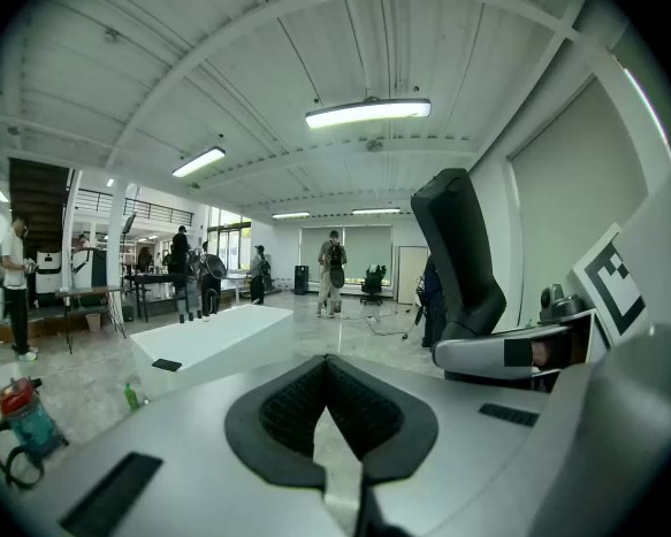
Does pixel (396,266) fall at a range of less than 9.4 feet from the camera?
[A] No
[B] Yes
[A]
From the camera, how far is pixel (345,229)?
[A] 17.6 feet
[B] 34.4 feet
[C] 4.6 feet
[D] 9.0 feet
[A]
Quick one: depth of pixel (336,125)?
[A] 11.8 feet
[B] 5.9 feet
[B]
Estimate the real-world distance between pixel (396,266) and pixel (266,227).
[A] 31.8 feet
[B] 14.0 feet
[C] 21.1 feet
[B]
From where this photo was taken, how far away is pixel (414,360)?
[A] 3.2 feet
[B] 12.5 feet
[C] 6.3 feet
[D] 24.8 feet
[C]
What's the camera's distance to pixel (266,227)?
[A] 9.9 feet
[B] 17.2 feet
[B]
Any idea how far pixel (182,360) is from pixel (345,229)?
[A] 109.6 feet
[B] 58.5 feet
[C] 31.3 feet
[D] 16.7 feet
[D]
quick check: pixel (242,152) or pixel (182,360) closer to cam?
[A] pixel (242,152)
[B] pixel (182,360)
[B]
